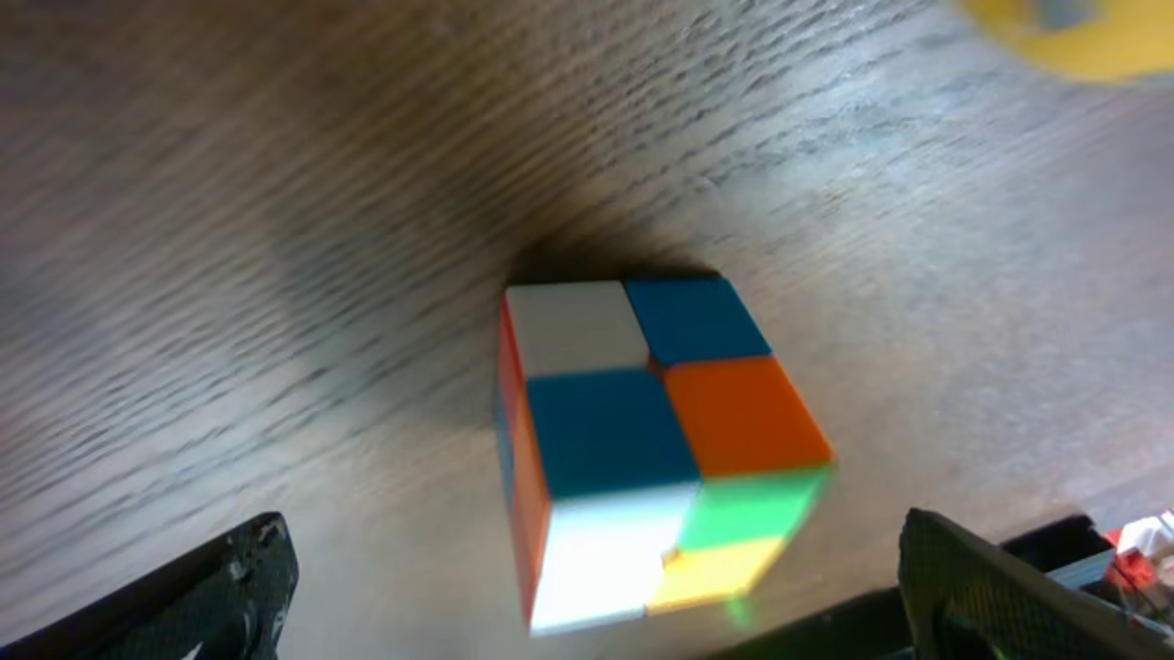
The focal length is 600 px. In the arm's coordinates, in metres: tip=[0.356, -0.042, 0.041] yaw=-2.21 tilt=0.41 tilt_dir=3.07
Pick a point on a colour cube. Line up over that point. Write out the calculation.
Colour cube: at (666, 451)
Where the gripper would land: (580, 546)
Error right in the image ≈ 0.016 m
Error up in the image ≈ 0.011 m
Image right, in the arm's axes = (cos(yaw), sin(yaw)) = (cos(-2.21), sin(-2.21)) = (-0.597, -0.803)
Image up, in the arm's axes = (-sin(yaw), cos(yaw)) = (0.803, -0.597)
Move = error right × image right + error up × image up = 0.016 × (-0.597, -0.803) + 0.011 × (0.803, -0.597) = (-0.001, -0.019) m
Goal = tip + move = (0.356, -0.042) + (-0.001, -0.019) = (0.355, -0.061) m
Distance to move = √((-0.001)² + (-0.019)²) = 0.019 m
Lined up before moving (within 0.02 m)? 0.019 < 0.02, so yes
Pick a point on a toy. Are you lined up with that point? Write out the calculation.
Toy: at (1094, 39)
Where the gripper would land: (580, 546)
Error right in the image ≈ 0.059 m
Error up in the image ≈ 0.069 m
Image right, in the arm's axes = (cos(yaw), sin(yaw)) = (cos(-2.21), sin(-2.21)) = (-0.597, -0.803)
Image up, in the arm's axes = (-sin(yaw), cos(yaw)) = (0.803, -0.597)
Move = error right × image right + error up × image up = 0.059 × (-0.597, -0.803) + 0.069 × (0.803, -0.597) = (0.020, -0.089) m
Goal = tip + move = (0.356, -0.042) + (0.020, -0.089) = (0.376, -0.131) m
Distance to move = √(0.020² + (-0.089)²) = 0.091 m
Lined up (within 0.02 m)? 0.091 ≥ 0.02, so no
